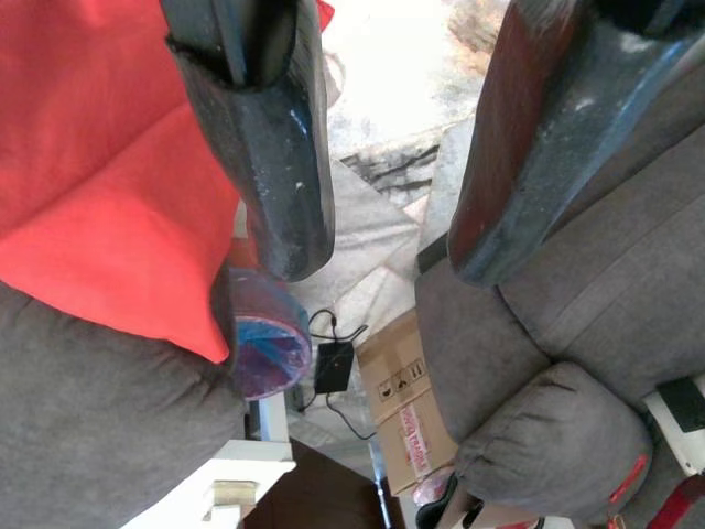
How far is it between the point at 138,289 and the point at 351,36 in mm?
553

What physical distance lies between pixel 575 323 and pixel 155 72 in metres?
0.694

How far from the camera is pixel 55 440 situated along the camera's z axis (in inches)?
14.82

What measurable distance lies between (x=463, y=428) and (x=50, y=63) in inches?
30.39

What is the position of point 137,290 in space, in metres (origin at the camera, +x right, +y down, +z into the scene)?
(-0.184, 0.016, 0.365)

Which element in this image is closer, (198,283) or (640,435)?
(198,283)

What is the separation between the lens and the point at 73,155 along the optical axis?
0.339 m

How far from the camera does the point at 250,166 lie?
0.060m

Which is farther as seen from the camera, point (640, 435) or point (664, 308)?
point (640, 435)

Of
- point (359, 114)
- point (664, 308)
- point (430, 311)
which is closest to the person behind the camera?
point (664, 308)

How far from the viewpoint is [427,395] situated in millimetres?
1062

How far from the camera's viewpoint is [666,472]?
896 mm

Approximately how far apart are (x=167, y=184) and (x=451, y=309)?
653mm

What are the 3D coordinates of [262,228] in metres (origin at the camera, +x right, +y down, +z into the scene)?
(-0.016, -0.007, 0.076)

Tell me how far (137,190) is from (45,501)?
32.3 cm

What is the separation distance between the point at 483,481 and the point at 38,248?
0.705 meters

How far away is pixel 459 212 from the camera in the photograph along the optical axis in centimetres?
10.1

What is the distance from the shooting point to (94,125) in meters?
0.359

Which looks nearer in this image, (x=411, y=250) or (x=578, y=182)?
(x=578, y=182)

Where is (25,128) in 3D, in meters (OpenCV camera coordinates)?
(-0.247, -0.107, 0.322)

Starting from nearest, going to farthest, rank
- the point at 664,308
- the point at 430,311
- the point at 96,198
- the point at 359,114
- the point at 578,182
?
1. the point at 578,182
2. the point at 96,198
3. the point at 664,308
4. the point at 359,114
5. the point at 430,311

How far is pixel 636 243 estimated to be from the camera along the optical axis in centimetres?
67.7

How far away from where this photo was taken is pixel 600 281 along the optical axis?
697 mm
